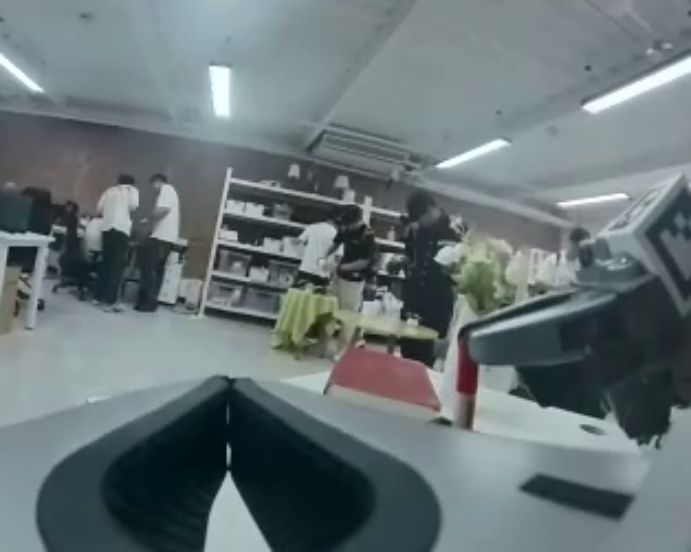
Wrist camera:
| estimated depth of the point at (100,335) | 227.3cm |
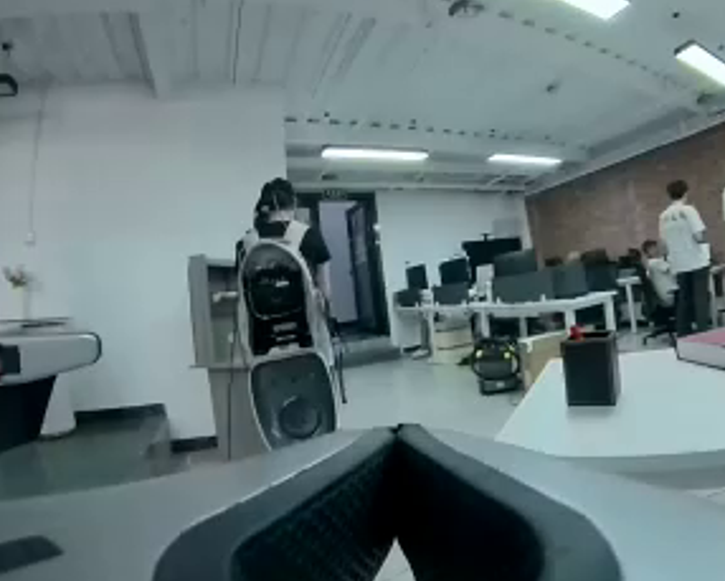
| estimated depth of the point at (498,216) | 567.7cm |
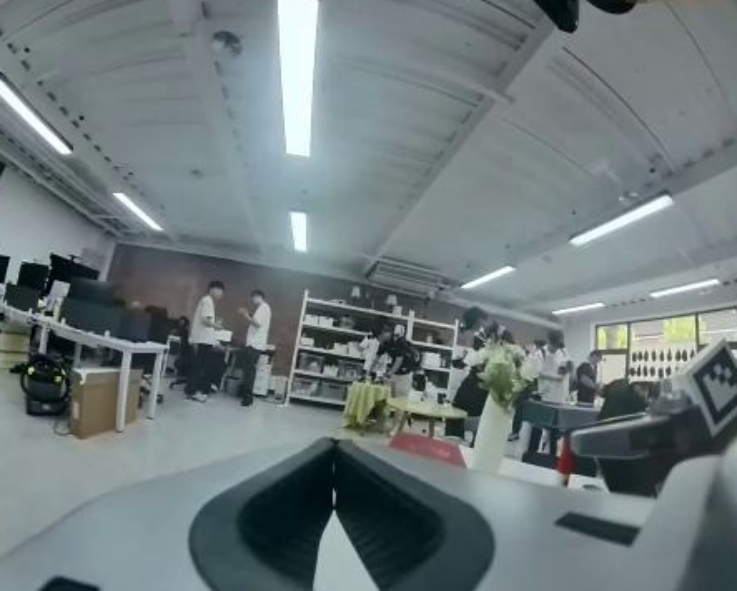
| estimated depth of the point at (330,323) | 435.6cm |
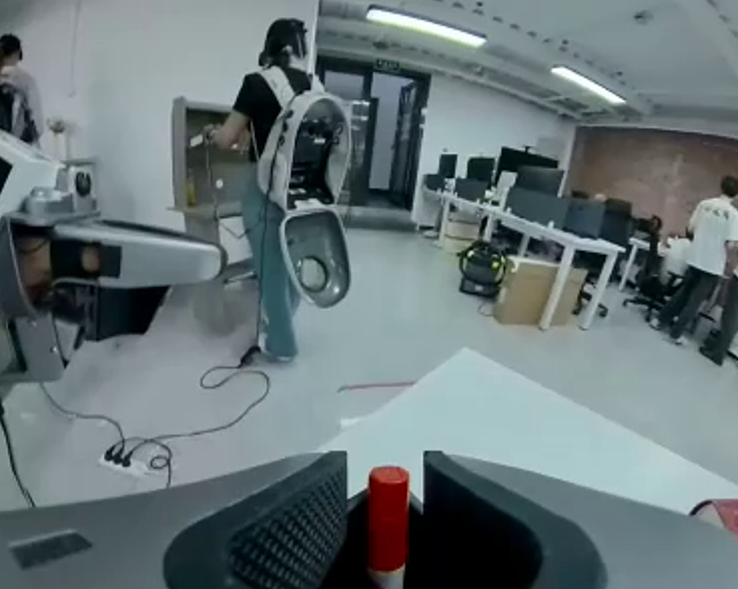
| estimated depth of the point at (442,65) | 373.4cm |
